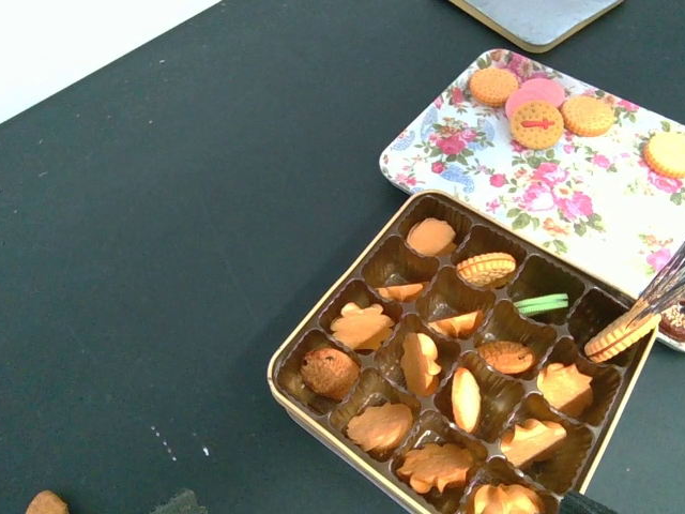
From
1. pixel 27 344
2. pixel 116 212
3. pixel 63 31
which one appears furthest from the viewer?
pixel 63 31

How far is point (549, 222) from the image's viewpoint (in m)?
0.375

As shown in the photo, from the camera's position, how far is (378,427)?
0.272 m

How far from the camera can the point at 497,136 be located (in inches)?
16.84

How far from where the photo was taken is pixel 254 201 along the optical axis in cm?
41.1

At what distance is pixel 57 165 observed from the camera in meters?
0.451

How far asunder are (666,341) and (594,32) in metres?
0.371

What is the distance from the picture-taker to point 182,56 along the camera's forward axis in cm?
52.5

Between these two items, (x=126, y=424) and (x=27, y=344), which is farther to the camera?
(x=27, y=344)

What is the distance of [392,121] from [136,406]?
0.325m

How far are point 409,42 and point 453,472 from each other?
0.442 m

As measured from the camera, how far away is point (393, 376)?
0.292 m

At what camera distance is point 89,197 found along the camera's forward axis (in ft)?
1.403

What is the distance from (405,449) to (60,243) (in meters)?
0.328

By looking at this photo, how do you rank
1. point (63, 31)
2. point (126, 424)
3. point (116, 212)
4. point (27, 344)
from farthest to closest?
point (63, 31) > point (116, 212) > point (27, 344) > point (126, 424)

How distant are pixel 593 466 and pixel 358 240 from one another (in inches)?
8.98

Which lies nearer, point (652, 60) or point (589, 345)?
point (589, 345)

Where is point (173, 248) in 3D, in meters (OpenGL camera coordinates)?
(-0.137, 0.006, -0.393)

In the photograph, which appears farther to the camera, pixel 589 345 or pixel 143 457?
pixel 143 457

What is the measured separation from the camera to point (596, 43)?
49.2cm

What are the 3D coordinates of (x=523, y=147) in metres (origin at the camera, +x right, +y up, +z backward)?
(0.167, 0.101, -0.418)

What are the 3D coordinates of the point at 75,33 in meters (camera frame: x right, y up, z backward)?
(-0.274, 0.230, -0.498)

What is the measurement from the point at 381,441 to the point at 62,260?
0.300 metres
